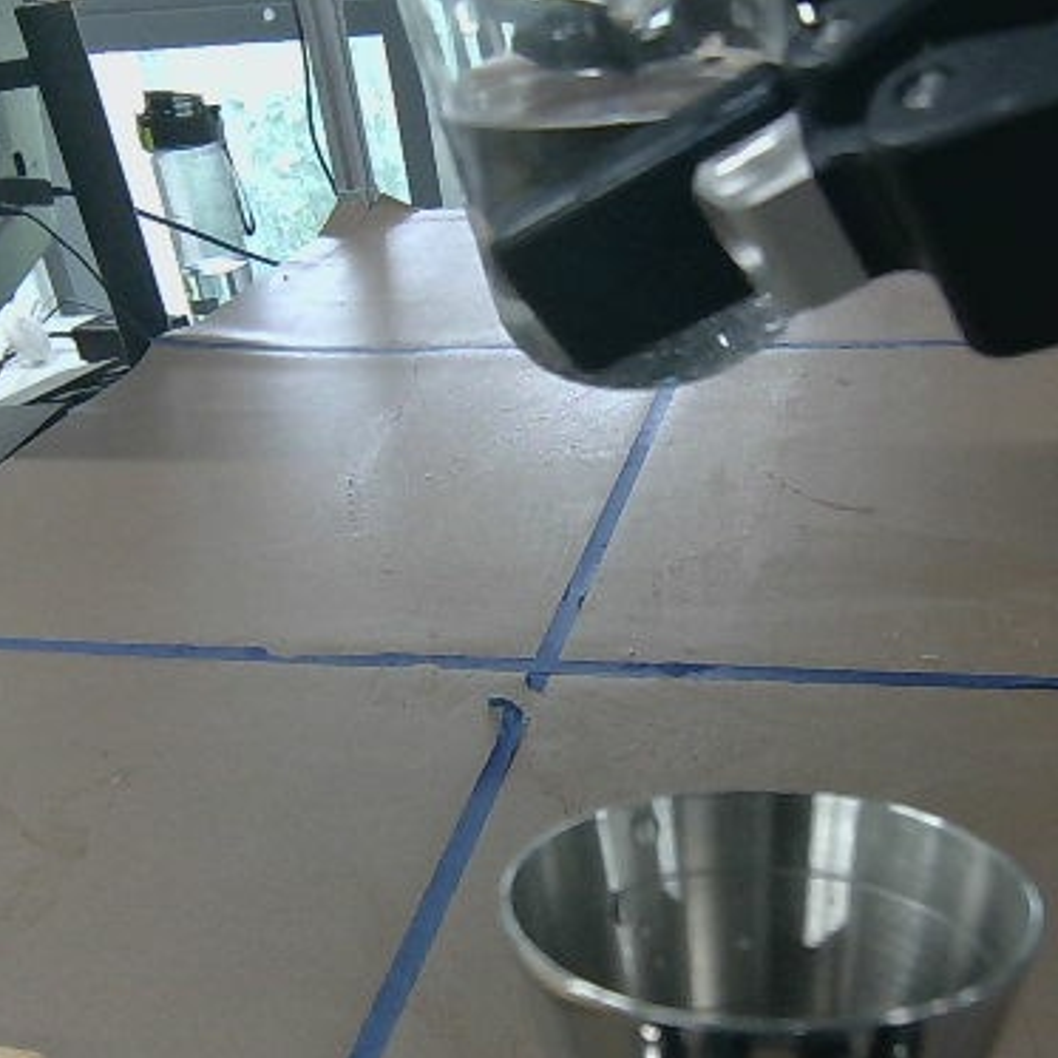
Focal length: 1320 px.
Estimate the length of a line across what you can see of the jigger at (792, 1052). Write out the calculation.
Actual size ≈ 6.8 cm
Edges: (551, 1052), (985, 1052)
Size in the image = 985 − 551 = 434 px
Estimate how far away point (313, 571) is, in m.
0.667
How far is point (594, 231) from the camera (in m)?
0.146
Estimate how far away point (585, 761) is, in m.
0.513
